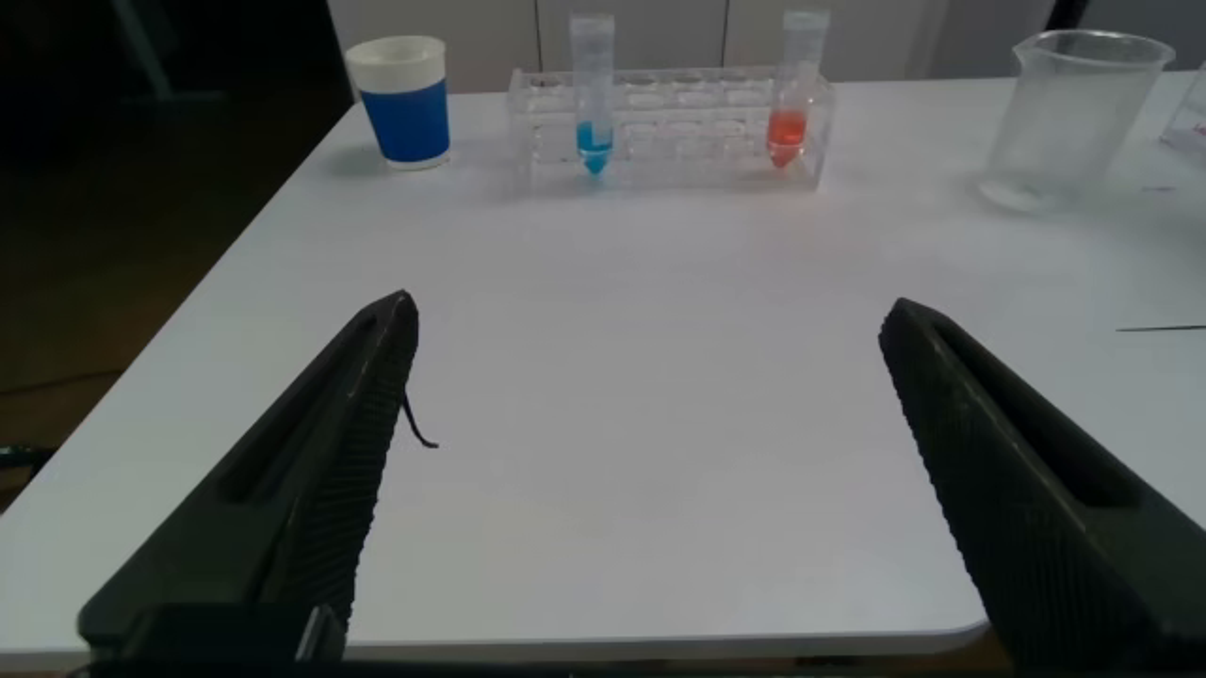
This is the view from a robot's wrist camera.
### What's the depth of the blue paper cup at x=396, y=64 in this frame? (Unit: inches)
Approx. 18.0 in

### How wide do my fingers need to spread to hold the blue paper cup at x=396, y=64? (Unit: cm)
Approx. 6.4 cm

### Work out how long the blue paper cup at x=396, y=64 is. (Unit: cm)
Approx. 10.9 cm

